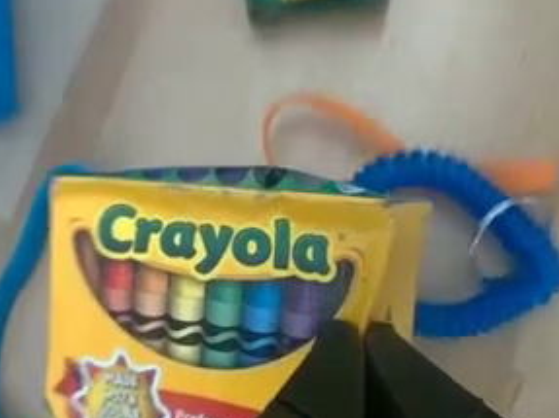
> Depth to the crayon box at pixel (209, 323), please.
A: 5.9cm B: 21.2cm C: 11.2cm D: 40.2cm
C: 11.2cm
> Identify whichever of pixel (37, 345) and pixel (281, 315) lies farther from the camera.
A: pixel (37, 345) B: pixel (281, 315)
A: pixel (37, 345)
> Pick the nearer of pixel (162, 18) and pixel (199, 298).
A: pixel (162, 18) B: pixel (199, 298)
B: pixel (199, 298)
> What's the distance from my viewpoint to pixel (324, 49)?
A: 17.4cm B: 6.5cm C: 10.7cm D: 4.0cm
A: 17.4cm
